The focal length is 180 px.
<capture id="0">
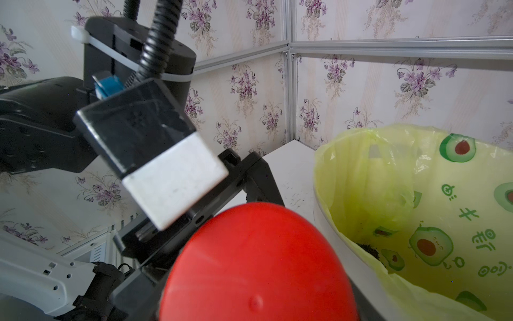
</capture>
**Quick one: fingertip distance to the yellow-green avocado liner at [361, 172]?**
30.7 centimeters

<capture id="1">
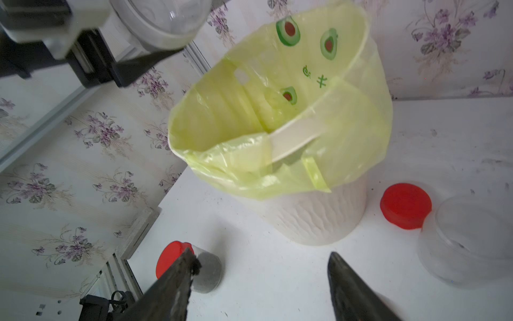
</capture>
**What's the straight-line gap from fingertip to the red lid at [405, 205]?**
31.8 centimeters

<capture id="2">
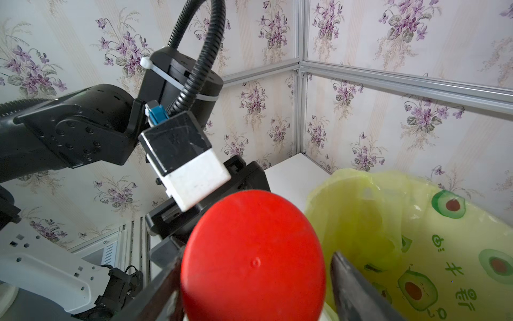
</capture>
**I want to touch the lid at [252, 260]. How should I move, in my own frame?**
0.3 centimeters left, then 1.9 centimeters up, then 1.3 centimeters back

